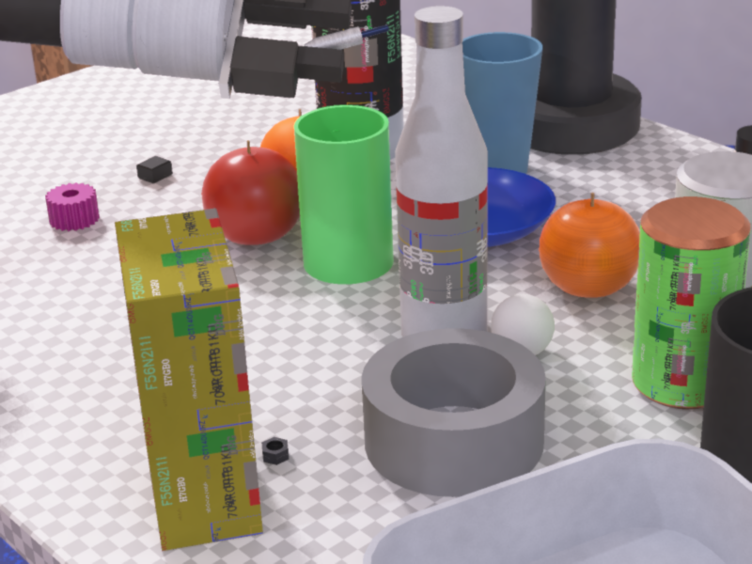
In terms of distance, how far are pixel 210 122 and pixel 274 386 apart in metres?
0.45

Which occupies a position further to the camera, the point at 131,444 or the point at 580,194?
the point at 580,194

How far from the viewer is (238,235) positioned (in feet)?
3.66

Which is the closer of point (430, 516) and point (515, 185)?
point (430, 516)

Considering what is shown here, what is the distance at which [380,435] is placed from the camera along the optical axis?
86.9cm

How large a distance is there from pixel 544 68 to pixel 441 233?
363mm

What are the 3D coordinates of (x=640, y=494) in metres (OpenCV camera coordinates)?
(0.147, 0.119, 0.817)

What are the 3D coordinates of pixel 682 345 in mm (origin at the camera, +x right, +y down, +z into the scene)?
(189, 39, 904)

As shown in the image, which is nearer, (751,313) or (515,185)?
(751,313)

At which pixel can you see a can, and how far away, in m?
(683, 293), 0.887 m

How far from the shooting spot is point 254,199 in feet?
3.61

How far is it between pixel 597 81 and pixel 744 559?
579mm

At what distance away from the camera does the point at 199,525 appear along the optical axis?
82.7 cm

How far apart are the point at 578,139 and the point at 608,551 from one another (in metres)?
0.52

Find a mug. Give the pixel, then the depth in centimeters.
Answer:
(344, 194), 105.0 centimeters

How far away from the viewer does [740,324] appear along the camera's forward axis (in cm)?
88.0

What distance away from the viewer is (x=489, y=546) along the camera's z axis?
2.576 feet

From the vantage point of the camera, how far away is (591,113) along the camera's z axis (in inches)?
49.49

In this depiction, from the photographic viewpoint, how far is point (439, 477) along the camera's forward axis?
858mm
